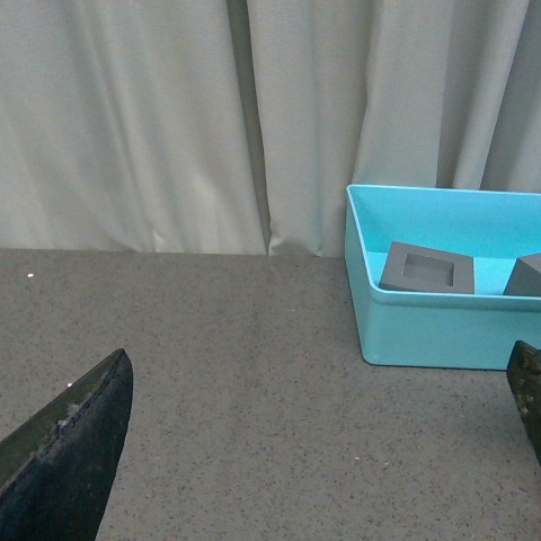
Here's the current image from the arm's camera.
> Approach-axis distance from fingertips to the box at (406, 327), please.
26.7 cm.
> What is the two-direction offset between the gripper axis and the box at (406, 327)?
Right: 11.8 cm and down: 18.8 cm.
